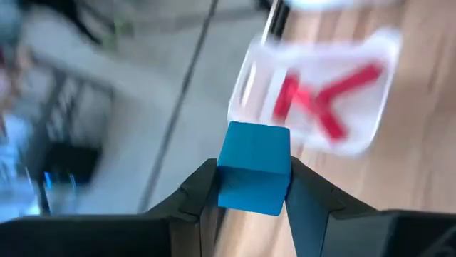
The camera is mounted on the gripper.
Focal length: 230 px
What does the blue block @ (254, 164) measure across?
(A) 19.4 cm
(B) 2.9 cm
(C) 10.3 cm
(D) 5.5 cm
B
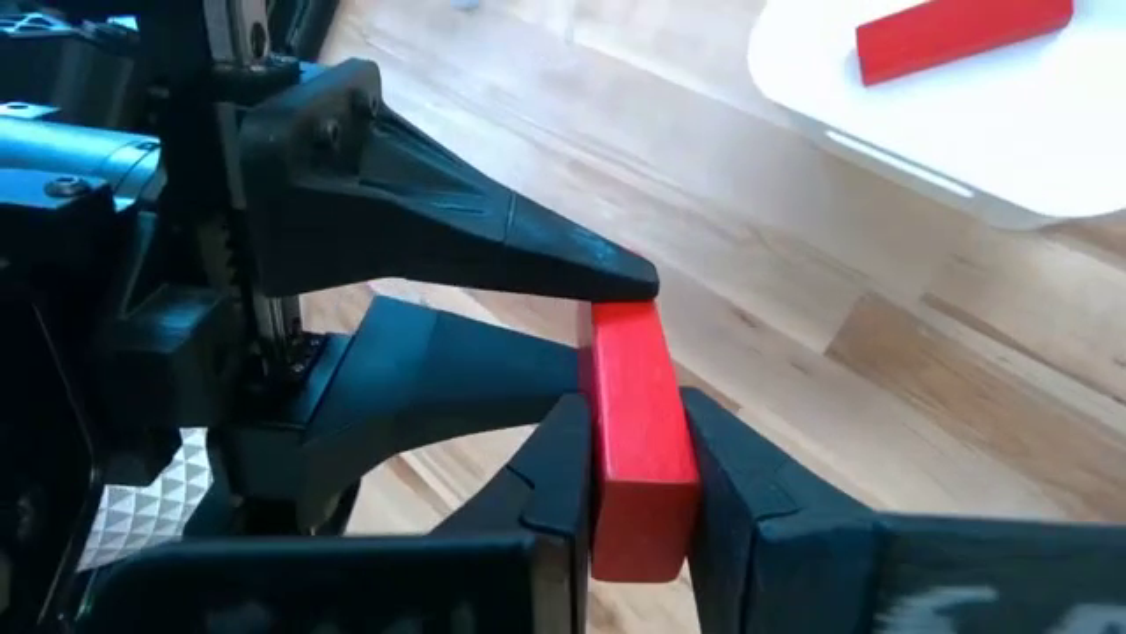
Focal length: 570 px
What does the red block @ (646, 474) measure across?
1.4 cm.
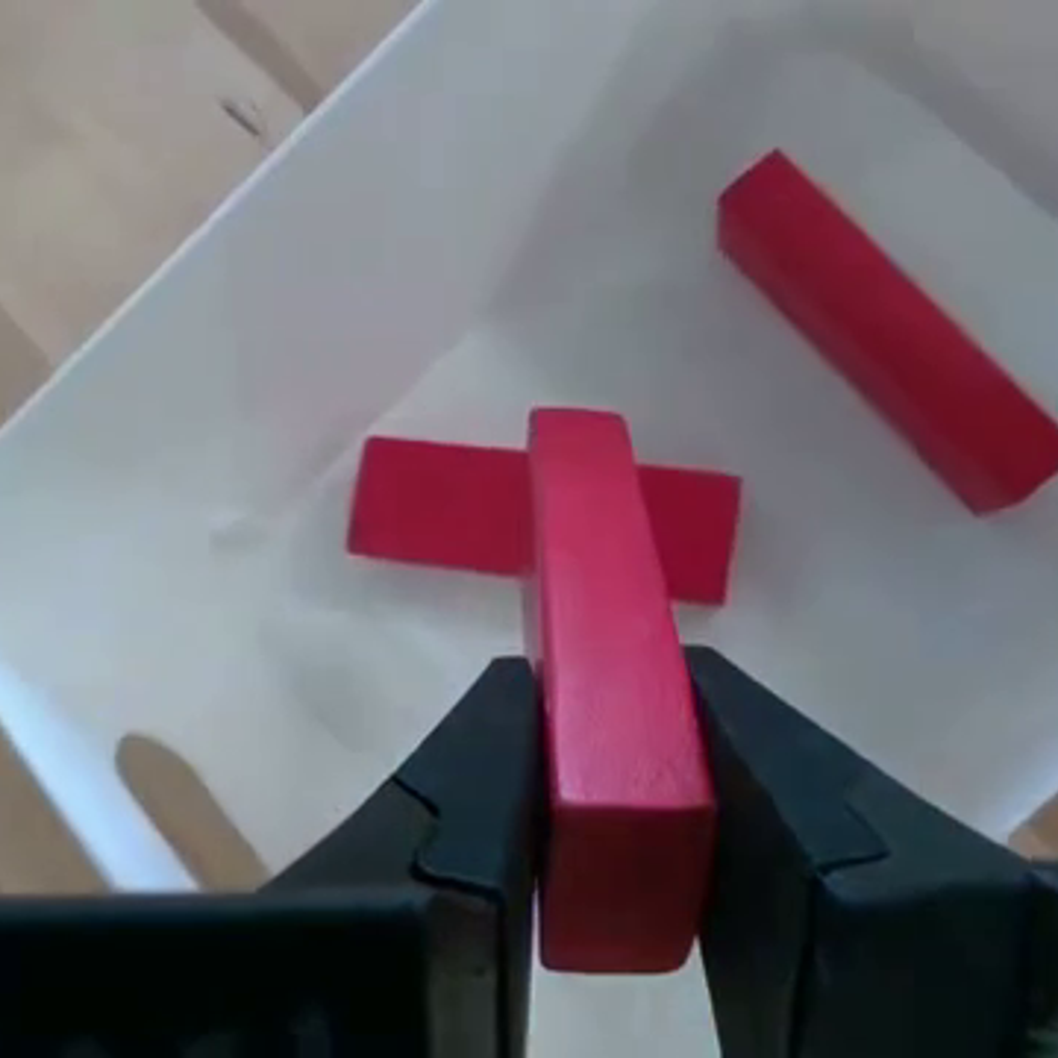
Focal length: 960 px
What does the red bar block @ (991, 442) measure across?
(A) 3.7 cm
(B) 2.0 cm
B
